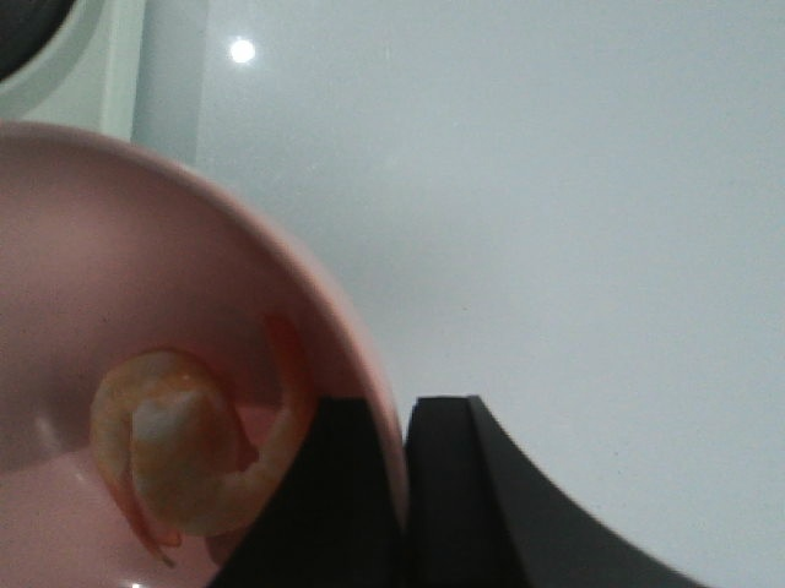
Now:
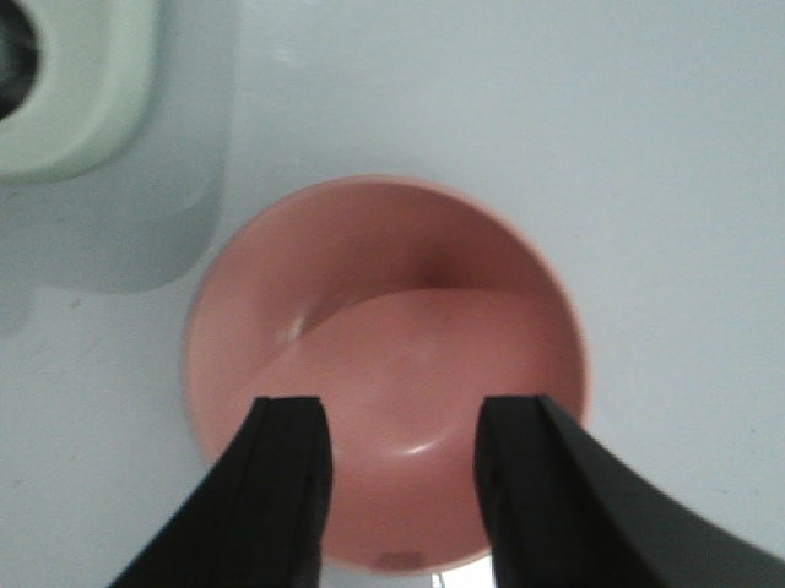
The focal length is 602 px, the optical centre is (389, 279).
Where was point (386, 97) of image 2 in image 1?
[307, 214]
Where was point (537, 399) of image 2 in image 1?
on the gripper
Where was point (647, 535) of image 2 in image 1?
on the gripper
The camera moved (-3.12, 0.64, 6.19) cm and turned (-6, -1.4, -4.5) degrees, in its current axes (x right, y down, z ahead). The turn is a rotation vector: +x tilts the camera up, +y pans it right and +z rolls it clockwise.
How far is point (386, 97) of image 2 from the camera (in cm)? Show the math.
In image 1: (307, 214)
Lens distortion: small
With the camera's turn undone = (307, 214) rotated by (6, 1.4, 4.5) degrees = (329, 144)
Disparity in x = 329 - 386 = -57 px
Pixels from centre = 329 - 389 = -60 px
Depth = (focal length × move right - pixels from centre × move ahead) / disparity = (602 × (-3.12) - (-60) × 6.19) / (-57) = (-1878.24 - (-371.4)) / (-57) = -1506.84 / (-57) = 26.4 cm
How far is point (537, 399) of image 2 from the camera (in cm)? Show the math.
In image 1: it moves with the camera, so can't triangulate
Depth by eye ≈ 10.7 cm
